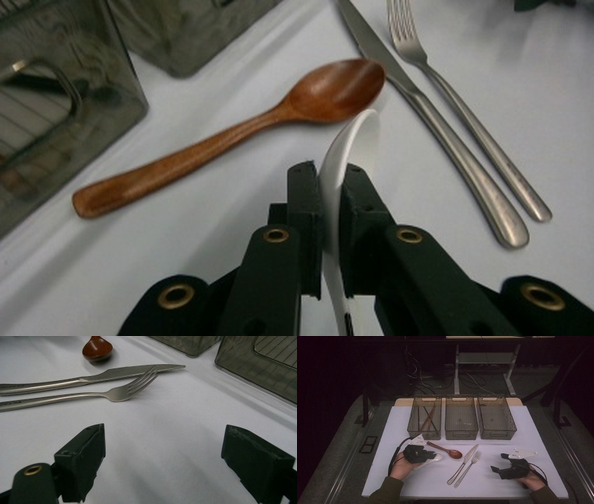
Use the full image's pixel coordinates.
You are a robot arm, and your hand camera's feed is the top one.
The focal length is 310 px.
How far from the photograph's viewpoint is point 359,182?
9.1cm

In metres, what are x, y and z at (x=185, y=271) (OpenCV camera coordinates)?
(-0.050, 0.046, 0.137)

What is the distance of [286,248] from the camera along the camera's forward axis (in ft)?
0.21

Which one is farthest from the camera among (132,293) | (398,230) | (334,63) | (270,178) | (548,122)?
(548,122)

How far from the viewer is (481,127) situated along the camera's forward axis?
199mm

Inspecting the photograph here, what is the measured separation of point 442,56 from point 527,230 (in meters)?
0.14

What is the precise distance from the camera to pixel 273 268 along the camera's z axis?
59 mm

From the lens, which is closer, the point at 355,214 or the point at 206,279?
the point at 355,214

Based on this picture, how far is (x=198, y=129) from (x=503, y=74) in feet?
0.77

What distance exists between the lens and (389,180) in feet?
0.57

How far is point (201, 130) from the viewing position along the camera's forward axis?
0.17 metres

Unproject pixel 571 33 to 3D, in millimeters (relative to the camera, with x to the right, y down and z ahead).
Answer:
(255, -125, 281)

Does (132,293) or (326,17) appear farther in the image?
(326,17)

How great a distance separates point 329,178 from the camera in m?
0.10

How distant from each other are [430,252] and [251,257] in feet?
0.12

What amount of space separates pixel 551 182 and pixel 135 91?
0.25 metres

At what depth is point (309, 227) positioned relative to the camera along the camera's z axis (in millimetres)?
76
